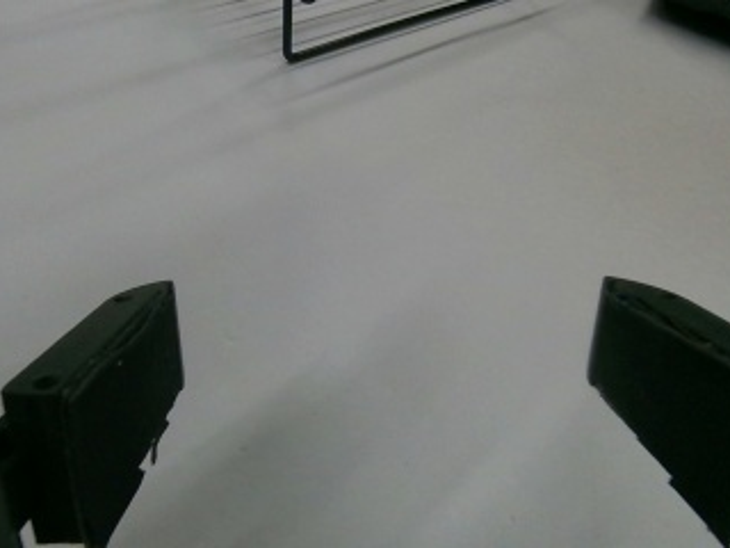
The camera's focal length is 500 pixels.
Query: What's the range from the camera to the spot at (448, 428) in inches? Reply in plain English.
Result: About 5.7 inches.
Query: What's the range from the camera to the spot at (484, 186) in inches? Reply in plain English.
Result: About 8.4 inches.
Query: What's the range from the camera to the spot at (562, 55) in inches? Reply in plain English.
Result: About 11.6 inches.
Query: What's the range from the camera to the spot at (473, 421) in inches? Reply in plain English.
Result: About 5.8 inches.
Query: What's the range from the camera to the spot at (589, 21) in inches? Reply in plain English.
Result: About 13.0 inches.
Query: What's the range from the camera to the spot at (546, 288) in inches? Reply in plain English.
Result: About 7.2 inches.
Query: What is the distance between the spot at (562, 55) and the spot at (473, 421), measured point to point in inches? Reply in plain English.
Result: My estimate is 9.5 inches.
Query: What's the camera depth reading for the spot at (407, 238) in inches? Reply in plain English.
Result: About 7.4 inches from the camera.
